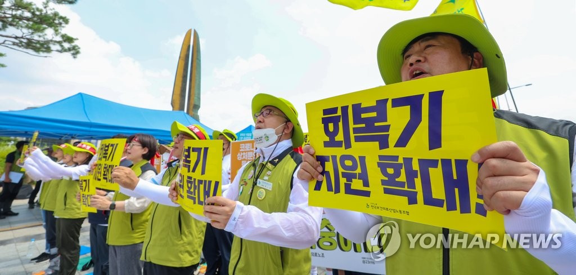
### Hey, how wide's the yellow placard seen at (408, 151) in feet? Leave out the unit.
1.4

### Which is farther from the spot the photo was taken from, the woman wearing yellow cap seen at (49, 197) or the yellow placard seen at (408, 151)?
woman wearing yellow cap

### Looking at this photo, what's the depth of the white sleeve cuff seen at (531, 209) in feet? Leave out the unit.
1.8

